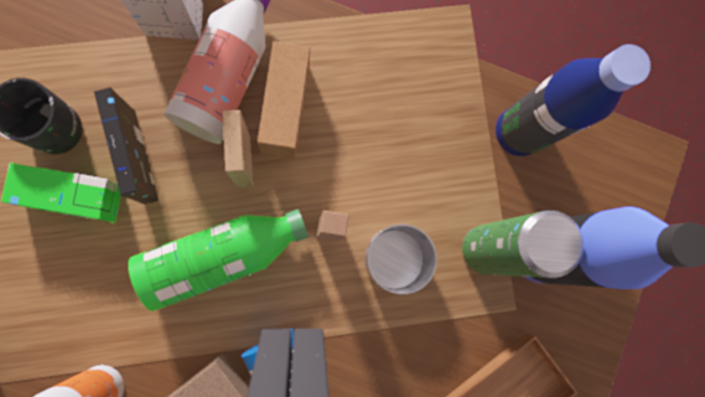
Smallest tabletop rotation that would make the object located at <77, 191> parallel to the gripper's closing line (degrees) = 10 degrees
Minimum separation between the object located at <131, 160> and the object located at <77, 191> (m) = 0.016 metres
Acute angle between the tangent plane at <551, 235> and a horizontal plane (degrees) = 0 degrees
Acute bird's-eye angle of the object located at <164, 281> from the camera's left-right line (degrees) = 21 degrees
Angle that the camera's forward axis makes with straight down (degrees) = 11 degrees
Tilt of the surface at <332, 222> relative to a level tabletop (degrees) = 0 degrees
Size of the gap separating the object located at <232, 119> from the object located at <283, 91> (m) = 0.010 metres
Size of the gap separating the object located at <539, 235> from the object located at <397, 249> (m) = 0.040 metres
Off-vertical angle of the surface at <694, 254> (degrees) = 90 degrees
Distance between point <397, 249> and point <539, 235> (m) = 0.154 metres
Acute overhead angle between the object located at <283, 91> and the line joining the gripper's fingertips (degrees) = 81 degrees
